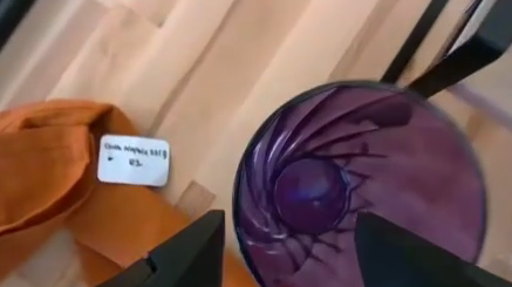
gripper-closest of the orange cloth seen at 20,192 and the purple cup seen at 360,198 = purple cup
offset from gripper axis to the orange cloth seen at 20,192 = left 172 mm; down 52 mm
